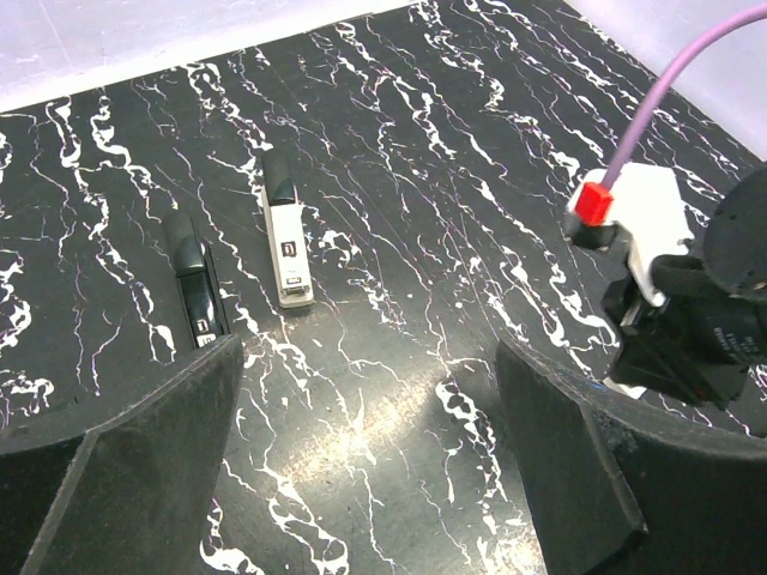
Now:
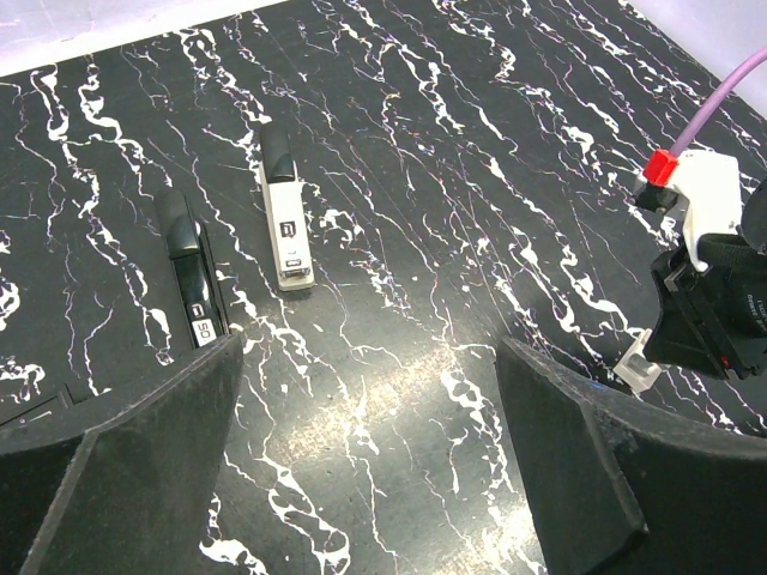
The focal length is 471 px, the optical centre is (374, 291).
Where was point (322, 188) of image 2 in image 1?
[321, 211]
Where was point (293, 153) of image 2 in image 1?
[293, 178]
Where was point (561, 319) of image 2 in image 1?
[551, 334]
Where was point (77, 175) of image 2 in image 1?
[88, 199]
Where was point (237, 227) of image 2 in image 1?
[240, 247]
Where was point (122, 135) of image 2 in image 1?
[131, 162]
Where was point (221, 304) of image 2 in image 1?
[224, 321]
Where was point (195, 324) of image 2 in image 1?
[200, 338]
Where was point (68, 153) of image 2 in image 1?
[80, 179]
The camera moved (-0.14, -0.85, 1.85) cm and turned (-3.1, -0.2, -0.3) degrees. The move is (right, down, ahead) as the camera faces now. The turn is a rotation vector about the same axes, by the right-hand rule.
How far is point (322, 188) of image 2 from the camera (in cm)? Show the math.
Match in image 1: (321, 211)
Lens distortion: small
Corrected for the turn = (321, 211) rotated by (3.1, 0.2, 0.3) degrees = (323, 184)
Disparity in y = 184 - 188 = -4 px, too small to triangulate
Depth by eye ≈ 47.5 cm
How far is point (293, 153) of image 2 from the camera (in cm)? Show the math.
Match in image 1: (293, 178)
Lens distortion: small
Corrected for the turn = (293, 178) rotated by (3.1, 0.2, 0.3) degrees = (294, 150)
Disparity in y = 150 - 153 = -3 px, too small to triangulate
Depth by eye ≈ 49.1 cm
